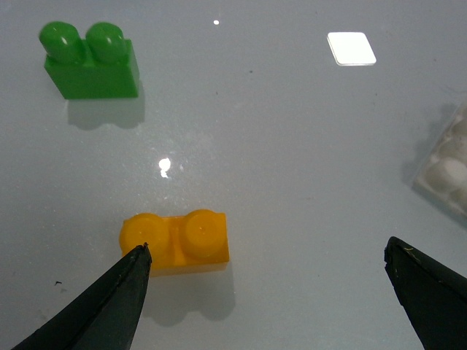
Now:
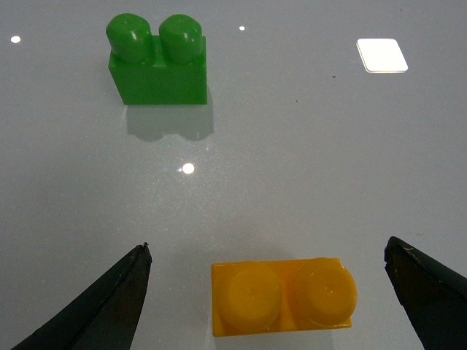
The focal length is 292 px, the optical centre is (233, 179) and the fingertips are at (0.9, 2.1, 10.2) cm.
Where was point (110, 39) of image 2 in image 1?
[43, 44]
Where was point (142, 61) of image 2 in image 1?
[75, 61]
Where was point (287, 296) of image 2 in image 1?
[179, 239]
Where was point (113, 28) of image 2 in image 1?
[44, 34]
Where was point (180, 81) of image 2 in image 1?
[110, 78]
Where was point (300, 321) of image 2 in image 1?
[188, 257]
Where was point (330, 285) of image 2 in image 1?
[203, 226]
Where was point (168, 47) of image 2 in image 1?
[95, 50]
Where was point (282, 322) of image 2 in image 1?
[175, 258]
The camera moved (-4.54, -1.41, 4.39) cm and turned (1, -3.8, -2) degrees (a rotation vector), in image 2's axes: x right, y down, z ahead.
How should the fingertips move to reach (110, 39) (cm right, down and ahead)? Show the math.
In image 1: (43, 44)
Lens distortion: small
Without the rotation = (43, 44) rotated by (-1, 3.8, 2) degrees = (75, 49)
Shift in x = 75 - 110 = -35 px
Pixels from centre = 75 - 233 = -158 px
Depth = (focal length * move right - pixels from centre * move ahead) / shift = (292 * (-4.54) - (-158) * 4.39) / (-35) = (-1325.68 - (-693.62)) / (-35) = -632.06 / (-35) = 18.1 cm
Right of the camera = (x - centre x) * depth / focal length = (110 - 233) * 18.1 / 292 = -7.6 cm
Down from the camera = (y - centre y) * depth / focal length = (39 - 179) * 18.1 / 292 = -8.7 cm
From the fingertips = (right, down, depth) - fingertips = (-7.6, -8.7, 18.1) - (0.9, 2.1, 10.2) = (-8.5, -10.8, 7.9) cm
Between the fingers? no
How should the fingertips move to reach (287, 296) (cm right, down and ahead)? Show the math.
In image 1: (179, 239)
Lens distortion: small
Without the rotation = (179, 239) rotated by (-1, 3.8, 2) degrees = (197, 242)
Shift in x = 197 - 287 = -90 px
Pixels from centre = 197 - 233 = -36 px
Depth = (focal length * move right - pixels from centre * move ahead) / shift = (292 * (-4.54) - (-36) * 4.39) / (-90) = (-1325.68 - (-158.04)) / (-90) = -1167.64 / (-90) = 13.0 cm
Right of the camera = (x - centre x) * depth / focal length = (287 - 233) * 13.0 / 292 = 2.4 cm
Down from the camera = (y - centre y) * depth / focal length = (296 - 179) * 13.0 / 292 = 5.2 cm
From the fingertips = (right, down, depth) - fingertips = (2.4, 5.2, 13.0) - (0.9, 2.1, 10.2) = (1.5, 3.1, 2.8) cm
Between the fingers? no
